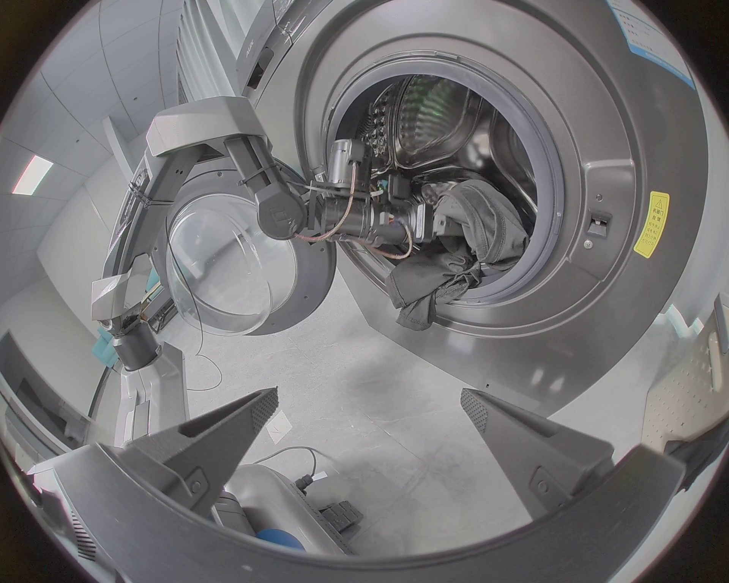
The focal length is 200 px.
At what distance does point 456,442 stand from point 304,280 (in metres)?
0.52

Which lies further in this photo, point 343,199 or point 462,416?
point 462,416

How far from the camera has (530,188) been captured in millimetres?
310

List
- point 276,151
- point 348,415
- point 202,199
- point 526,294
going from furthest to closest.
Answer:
point 348,415 → point 276,151 → point 202,199 → point 526,294

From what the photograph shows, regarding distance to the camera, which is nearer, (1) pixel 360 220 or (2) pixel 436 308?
(1) pixel 360 220

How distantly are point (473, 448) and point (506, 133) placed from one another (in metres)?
0.67

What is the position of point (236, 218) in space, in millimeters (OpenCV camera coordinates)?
(-244, -136, 319)

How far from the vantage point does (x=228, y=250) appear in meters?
0.35

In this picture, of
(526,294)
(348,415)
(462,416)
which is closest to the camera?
(526,294)

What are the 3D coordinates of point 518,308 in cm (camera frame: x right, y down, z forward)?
(19.4, 2.3, 21.0)

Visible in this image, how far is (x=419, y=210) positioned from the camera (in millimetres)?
240

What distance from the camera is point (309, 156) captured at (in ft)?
0.98

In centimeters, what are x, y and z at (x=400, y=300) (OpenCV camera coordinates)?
(5.8, 1.6, 32.3)

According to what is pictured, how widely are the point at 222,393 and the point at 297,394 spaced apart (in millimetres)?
437

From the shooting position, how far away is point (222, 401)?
0.68 meters

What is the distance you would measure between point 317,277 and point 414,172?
0.40m

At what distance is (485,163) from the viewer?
1.119 ft

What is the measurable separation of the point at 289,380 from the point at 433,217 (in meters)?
0.72

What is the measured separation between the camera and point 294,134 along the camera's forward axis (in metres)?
0.27

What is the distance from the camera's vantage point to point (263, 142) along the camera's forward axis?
17.2 cm

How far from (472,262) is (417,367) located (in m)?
0.38

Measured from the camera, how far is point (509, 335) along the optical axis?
0.806 feet

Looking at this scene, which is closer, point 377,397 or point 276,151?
point 276,151
